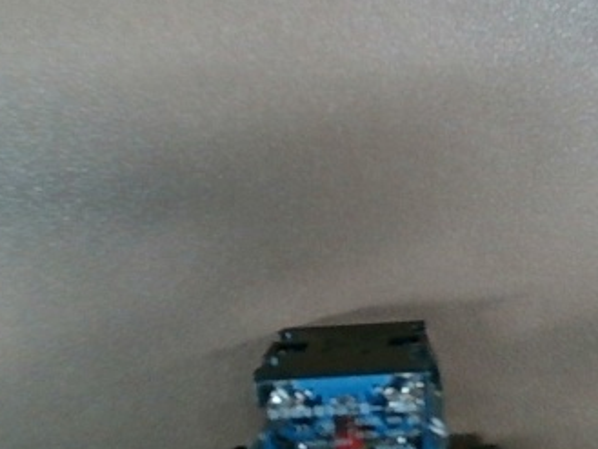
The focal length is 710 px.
distance camera to the point at (111, 13) (millimetres): 146
further back: the point at (146, 368) or the point at (429, 429): point at (146, 368)
depth to the point at (35, 302) (millimetres): 161
the point at (446, 251) depth estimate (millimetres): 145
the point at (228, 404) camera distance (millimetres): 159
Euclidean the point at (197, 284)–the point at (446, 251) (millimetres): 53
